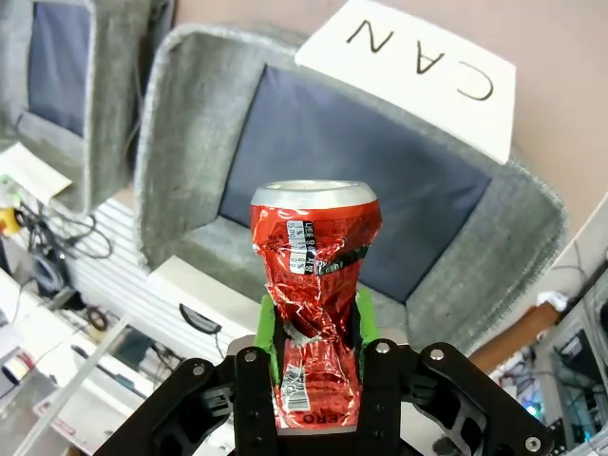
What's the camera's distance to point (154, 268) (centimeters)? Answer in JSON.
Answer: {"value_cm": 29.9}
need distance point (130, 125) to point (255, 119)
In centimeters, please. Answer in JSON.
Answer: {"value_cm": 12.3}
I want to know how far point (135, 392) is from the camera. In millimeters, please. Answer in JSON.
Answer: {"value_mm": 763}
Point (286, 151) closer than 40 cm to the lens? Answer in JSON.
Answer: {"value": true}
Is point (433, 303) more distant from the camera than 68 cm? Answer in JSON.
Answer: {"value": false}
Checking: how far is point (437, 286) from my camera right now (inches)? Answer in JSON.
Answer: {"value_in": 12.4}
